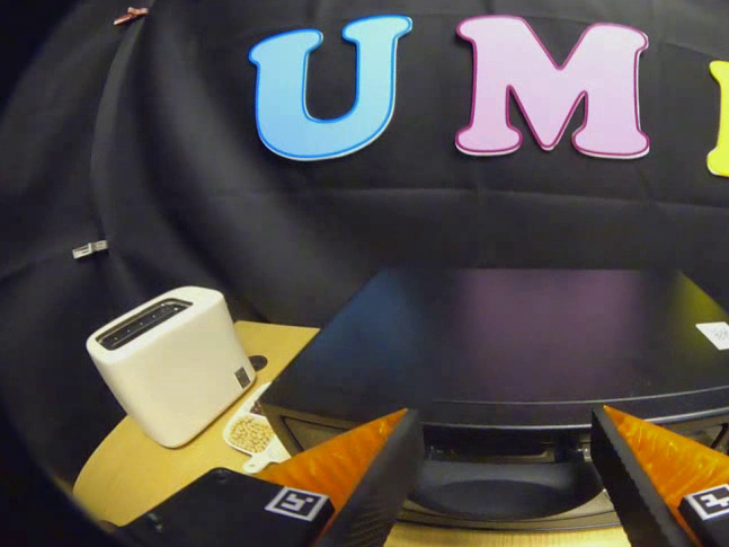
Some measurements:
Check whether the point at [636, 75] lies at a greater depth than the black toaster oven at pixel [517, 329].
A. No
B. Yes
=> B. Yes
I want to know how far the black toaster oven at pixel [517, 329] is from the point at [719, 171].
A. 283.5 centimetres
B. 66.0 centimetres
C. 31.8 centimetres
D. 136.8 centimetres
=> B. 66.0 centimetres
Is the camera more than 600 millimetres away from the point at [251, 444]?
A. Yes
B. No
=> B. No
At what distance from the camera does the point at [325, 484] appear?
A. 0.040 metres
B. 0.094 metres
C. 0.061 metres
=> B. 0.094 metres
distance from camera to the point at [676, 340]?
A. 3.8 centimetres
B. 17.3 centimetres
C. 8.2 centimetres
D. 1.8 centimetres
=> B. 17.3 centimetres
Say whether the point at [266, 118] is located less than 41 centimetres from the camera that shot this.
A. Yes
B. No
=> B. No
